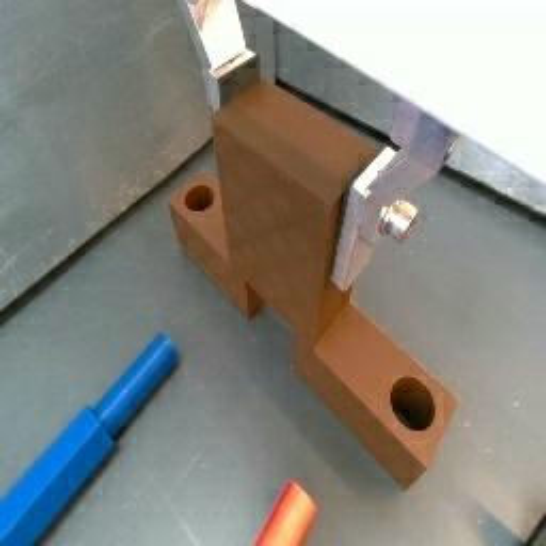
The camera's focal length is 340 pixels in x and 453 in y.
**When you look at this picture and think about how far things are from the camera, which would you say is nearer, the surface at (382, 212) or the surface at (60, 316)? Return JSON.**
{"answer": "surface at (382, 212)"}

**When you look at this picture and think about how far things are from the camera, which would you say is nearer, the surface at (502, 431) or the surface at (495, 274)? Return JSON.**
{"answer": "surface at (502, 431)"}

**When you look at this picture and think about how far things are from the camera, which would you say is nearer, the surface at (342, 184) or the surface at (88, 173)? Return JSON.**
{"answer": "surface at (342, 184)"}

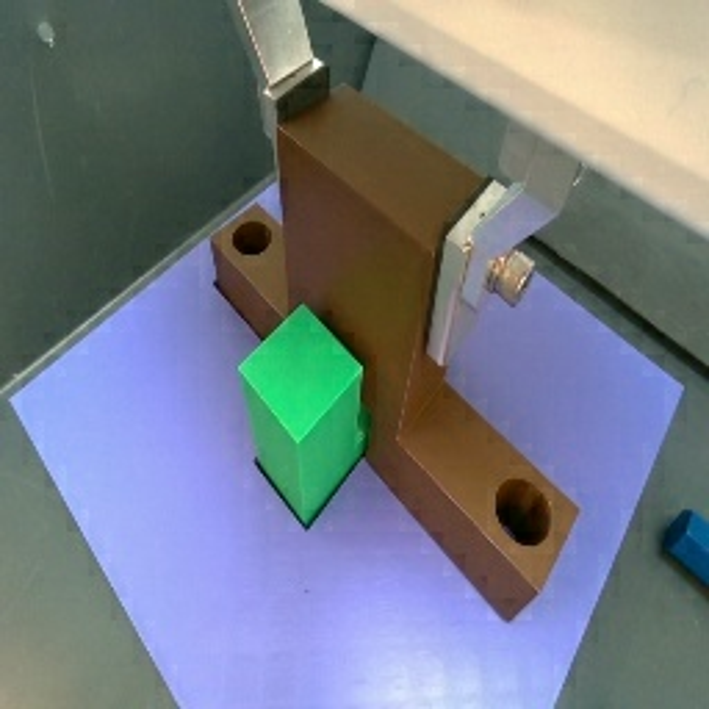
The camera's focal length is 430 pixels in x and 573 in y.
**When you look at this picture and think about how far things are from the camera, which would you say is nearer, the surface at (342, 333) or the surface at (145, 126)? Return JSON.**
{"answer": "surface at (342, 333)"}

**When you look at this picture and think about how far things are from the camera, which would you say is nearer, the surface at (54, 34) or the surface at (300, 654)? Return JSON.**
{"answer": "surface at (300, 654)"}

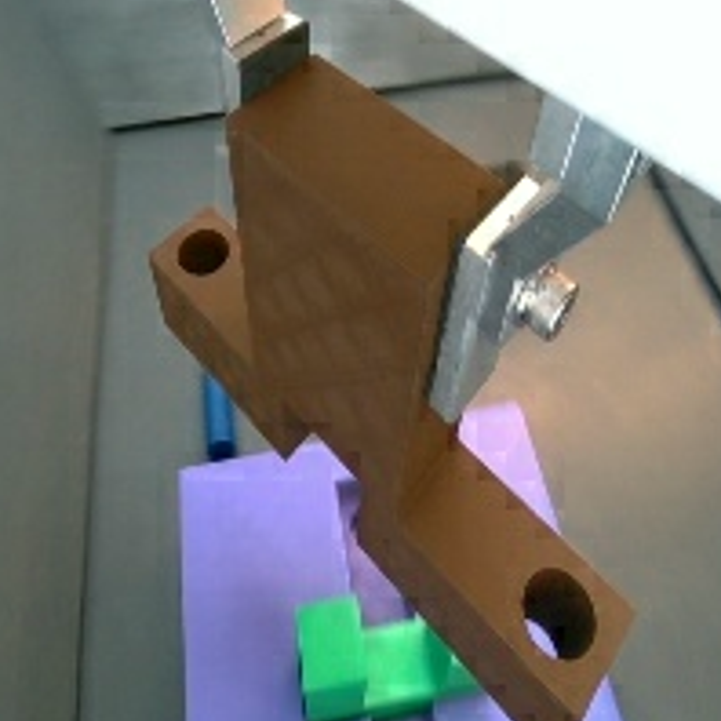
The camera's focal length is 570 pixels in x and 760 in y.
**When you look at this picture and think about how far things are from the camera, which would you say is nearer, the surface at (223, 526) or the surface at (406, 154)? Return JSON.**
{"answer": "surface at (406, 154)"}

**When you look at this picture and think about how far things are from the camera, which would you say is nearer, the surface at (573, 27) or the surface at (92, 569)? Return JSON.**
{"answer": "surface at (573, 27)"}

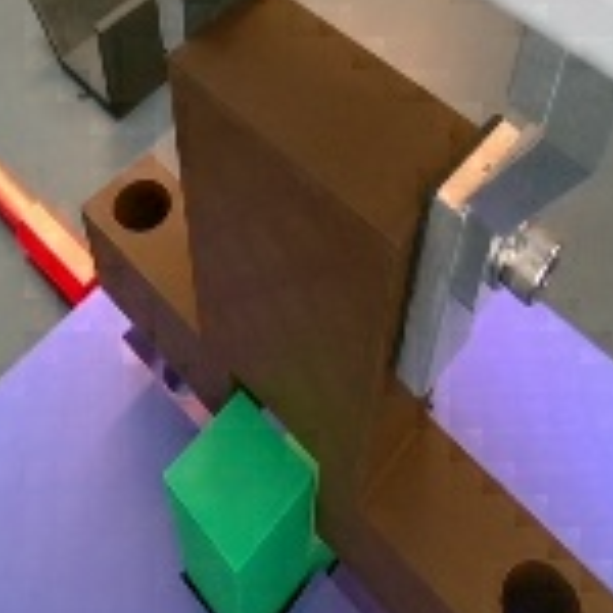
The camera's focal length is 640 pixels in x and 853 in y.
**When you look at this picture and think about how far things are from the camera, which would you say is nearer, the surface at (190, 525) or the surface at (145, 316)? Return JSON.**
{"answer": "surface at (190, 525)"}

**When you look at this picture and think about how far things are from the camera, which would you say is nearer, the surface at (104, 427) or the surface at (87, 140)? Return JSON.**
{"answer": "surface at (104, 427)"}

